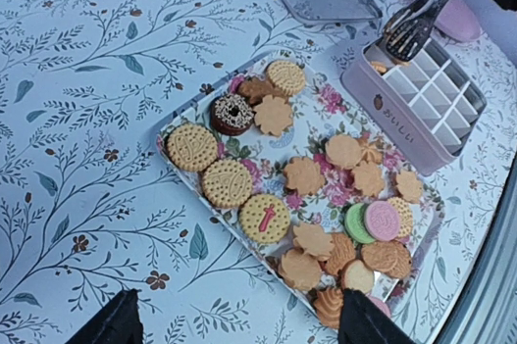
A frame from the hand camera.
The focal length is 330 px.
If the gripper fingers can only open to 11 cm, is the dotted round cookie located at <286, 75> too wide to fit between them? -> no
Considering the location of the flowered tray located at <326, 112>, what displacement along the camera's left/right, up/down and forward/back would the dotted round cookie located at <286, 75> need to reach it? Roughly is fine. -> 5 cm to the right, 4 cm down, 0 cm forward
